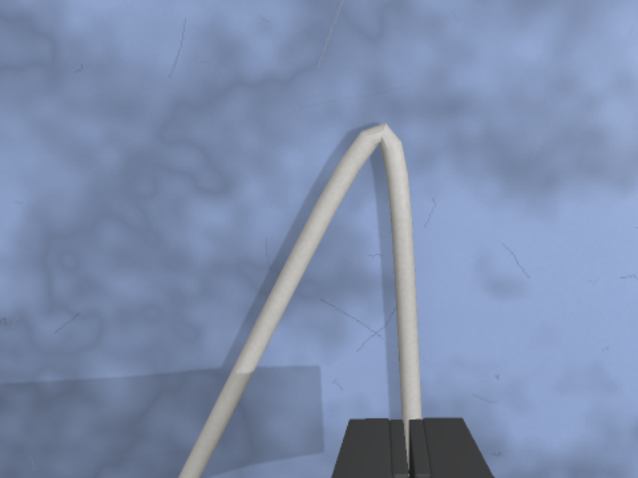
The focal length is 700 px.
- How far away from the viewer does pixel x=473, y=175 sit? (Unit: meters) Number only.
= 0.128
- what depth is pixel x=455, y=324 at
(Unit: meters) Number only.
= 0.134
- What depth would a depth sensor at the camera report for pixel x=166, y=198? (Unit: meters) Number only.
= 0.132
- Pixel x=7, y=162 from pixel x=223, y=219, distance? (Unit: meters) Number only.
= 0.041
